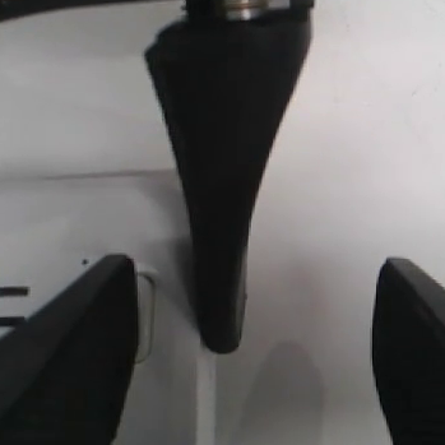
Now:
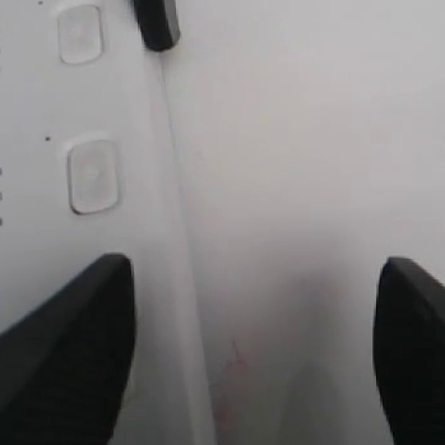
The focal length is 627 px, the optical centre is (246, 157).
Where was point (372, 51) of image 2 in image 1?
out of view
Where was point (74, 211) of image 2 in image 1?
out of view
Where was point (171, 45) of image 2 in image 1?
[239, 346]
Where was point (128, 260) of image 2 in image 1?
on the gripper
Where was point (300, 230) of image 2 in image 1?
out of view
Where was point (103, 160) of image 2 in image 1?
out of view
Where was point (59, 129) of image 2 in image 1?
out of view
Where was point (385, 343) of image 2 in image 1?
on the gripper
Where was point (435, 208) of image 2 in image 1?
out of view
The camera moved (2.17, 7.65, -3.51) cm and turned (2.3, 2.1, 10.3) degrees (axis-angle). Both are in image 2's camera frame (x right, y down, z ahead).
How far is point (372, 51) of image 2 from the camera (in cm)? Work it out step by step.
Match in image 1: out of view, so can't triangulate
Depth by eye ≈ 18.5 cm
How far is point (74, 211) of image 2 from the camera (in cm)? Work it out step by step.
Match in image 1: out of view, so can't triangulate
Depth by eye ≈ 14.5 cm
